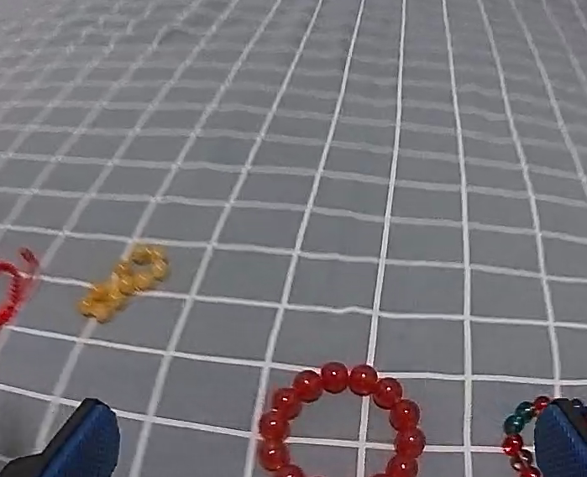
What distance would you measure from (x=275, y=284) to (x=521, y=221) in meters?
0.168

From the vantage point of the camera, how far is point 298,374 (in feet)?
0.775

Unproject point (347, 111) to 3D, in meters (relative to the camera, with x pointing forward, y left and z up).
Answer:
(0.410, -0.043, 0.104)

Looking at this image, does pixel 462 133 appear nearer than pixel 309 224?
No

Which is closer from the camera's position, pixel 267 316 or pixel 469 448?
pixel 469 448

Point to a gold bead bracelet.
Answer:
(126, 281)

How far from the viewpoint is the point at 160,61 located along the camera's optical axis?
0.469 m

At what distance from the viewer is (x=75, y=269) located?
0.290 m

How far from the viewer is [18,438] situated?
21.4 centimetres

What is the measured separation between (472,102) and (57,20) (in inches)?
19.54

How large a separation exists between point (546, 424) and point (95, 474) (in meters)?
0.098

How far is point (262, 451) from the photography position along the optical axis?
0.703 ft

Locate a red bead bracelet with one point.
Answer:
[342, 439]

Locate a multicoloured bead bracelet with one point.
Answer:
[525,456]

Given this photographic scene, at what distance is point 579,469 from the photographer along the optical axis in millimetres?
82

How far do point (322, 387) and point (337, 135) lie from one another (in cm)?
21.0

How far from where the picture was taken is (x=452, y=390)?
236mm

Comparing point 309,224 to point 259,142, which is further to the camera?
point 259,142

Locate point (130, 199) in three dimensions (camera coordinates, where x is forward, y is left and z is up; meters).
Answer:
(0.333, 0.109, 0.027)

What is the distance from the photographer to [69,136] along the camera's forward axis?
38.6 centimetres
